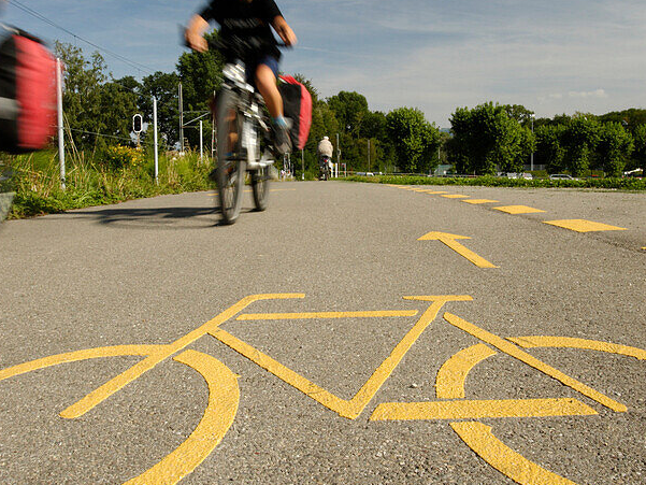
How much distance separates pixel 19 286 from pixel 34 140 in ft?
4.52

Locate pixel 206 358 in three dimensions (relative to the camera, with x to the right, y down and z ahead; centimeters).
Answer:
(-45, 45, 218)

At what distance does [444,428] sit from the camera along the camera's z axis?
162cm

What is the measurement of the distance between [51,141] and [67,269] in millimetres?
1344

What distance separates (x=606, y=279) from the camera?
3412 mm

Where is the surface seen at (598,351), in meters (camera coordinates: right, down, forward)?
(1.11, 0.43, 2.21)

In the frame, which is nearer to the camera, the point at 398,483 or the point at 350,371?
the point at 398,483

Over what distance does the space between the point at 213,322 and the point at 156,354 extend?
43cm

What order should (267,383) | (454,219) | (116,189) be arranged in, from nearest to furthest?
(267,383), (454,219), (116,189)

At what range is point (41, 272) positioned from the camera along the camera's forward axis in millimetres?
3651

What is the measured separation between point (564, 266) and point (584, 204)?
16.6 feet

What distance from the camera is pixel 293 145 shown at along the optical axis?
6804mm

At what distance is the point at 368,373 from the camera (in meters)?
2.03

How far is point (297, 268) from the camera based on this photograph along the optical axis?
3.77m

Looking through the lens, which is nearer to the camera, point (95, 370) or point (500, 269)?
point (95, 370)

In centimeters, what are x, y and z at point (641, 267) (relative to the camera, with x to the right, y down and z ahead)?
(218, 16, 373)

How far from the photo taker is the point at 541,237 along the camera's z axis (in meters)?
5.01

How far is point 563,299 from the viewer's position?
2.96 meters

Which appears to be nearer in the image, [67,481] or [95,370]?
[67,481]

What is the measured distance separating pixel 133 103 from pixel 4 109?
65.2 metres

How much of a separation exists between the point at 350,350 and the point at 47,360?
1194 mm

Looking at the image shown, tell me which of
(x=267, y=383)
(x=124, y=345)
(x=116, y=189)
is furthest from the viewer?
(x=116, y=189)

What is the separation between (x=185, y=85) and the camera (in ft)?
213
